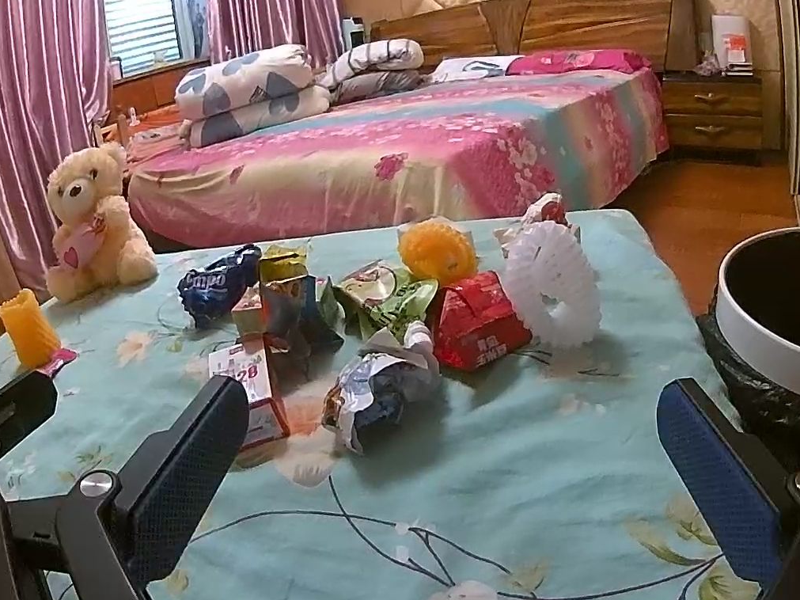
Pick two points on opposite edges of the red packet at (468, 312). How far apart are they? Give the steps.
Actual size ≈ 5.3 cm
Opposite edges: (454, 284), (492, 361)
Size in the image = √((492 − 454)² + (361 − 284)²) = 86 px
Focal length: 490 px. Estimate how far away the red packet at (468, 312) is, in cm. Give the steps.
Distance = focal length × actual size ÷ size in the image = 490 × 5.3 ÷ 86 = 30.2 cm
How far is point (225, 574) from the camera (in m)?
0.167
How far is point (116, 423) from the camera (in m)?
0.271
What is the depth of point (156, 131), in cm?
193.7
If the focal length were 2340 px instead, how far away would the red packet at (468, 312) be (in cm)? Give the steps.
Distance = focal length × actual size ÷ size in the image = 2340 × 5.3 ÷ 86 = 144.2 cm
